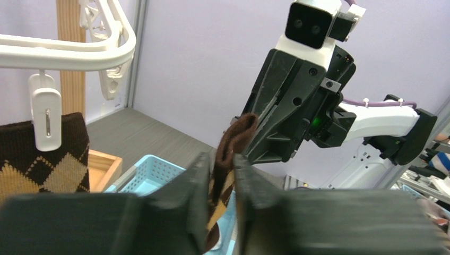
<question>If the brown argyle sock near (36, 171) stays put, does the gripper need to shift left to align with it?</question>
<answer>yes</answer>
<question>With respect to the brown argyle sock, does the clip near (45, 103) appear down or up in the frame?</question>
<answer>up</answer>
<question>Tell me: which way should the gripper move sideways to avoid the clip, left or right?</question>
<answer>right</answer>
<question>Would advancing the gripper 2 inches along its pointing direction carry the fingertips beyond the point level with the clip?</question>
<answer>yes</answer>
